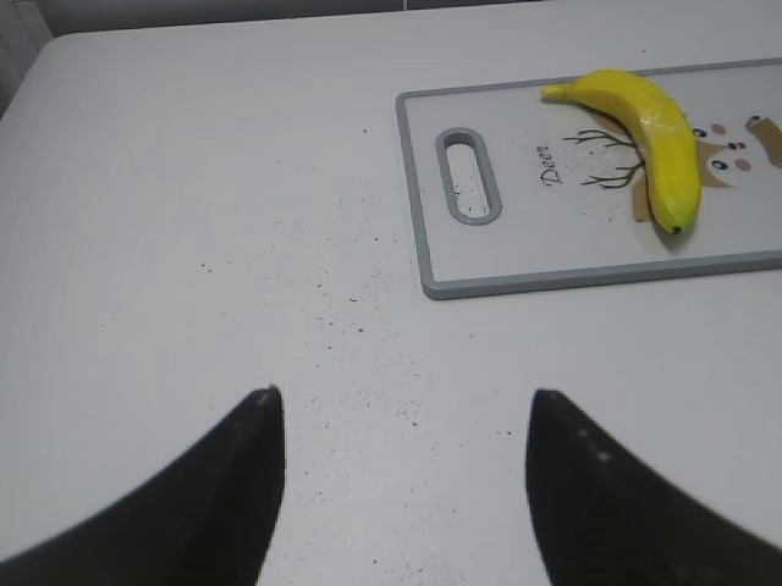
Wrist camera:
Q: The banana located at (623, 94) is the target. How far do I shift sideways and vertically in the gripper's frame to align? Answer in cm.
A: Right by 17.6 cm, up by 3.9 cm
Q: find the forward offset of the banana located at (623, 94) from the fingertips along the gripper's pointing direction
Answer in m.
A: Around 0.395 m
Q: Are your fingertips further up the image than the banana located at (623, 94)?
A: No
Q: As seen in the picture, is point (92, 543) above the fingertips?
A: No
